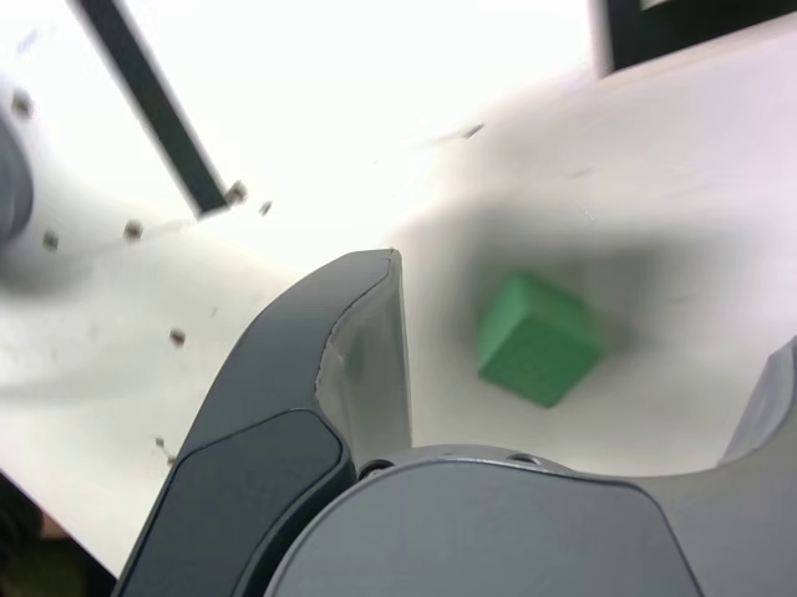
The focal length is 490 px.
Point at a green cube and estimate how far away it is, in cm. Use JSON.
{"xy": [541, 345], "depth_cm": 19.9}
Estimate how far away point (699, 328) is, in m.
0.233
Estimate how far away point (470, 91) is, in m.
0.192
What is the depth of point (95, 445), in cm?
34.8
